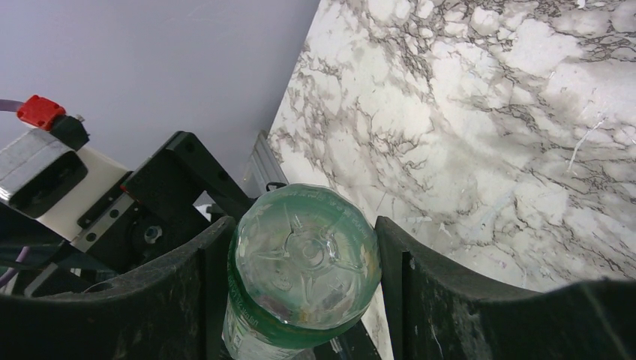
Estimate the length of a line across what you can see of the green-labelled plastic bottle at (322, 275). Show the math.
Physical size ≈ 5.8 cm
Opposite edges: (228, 269), (379, 279)
Size in pixels = sqrt((379 - 228)^2 + (279 - 269)^2) = 151 px
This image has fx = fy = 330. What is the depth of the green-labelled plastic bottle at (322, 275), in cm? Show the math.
Distance from the camera = focal length * physical size / size in pixels = 330 * 5.8 / 151 = 12.7 cm
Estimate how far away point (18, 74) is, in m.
0.545
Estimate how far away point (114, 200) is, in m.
0.223
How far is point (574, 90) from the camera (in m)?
0.254
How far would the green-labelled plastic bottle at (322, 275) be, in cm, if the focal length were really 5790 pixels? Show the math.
Distance from the camera = focal length * physical size / size in pixels = 5790 * 5.8 / 151 = 222.4 cm
